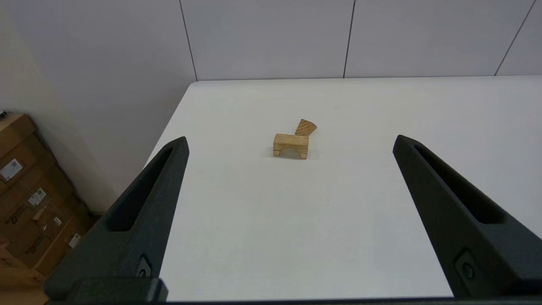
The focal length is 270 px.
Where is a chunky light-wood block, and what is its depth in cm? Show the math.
Pixel: (286, 141)
Endpoints: (273, 144), (307, 147)
Apparent size = sqrt((307 - 273)^2 + (147 - 144)^2) = 34 px
Actual size ≈ 6.0 cm
Depth = focal length * actual size / apparent size = 270 * 6.0 / 34 = 47.6 cm
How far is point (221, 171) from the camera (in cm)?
46.6
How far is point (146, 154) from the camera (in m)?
0.909
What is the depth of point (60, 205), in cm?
104.4
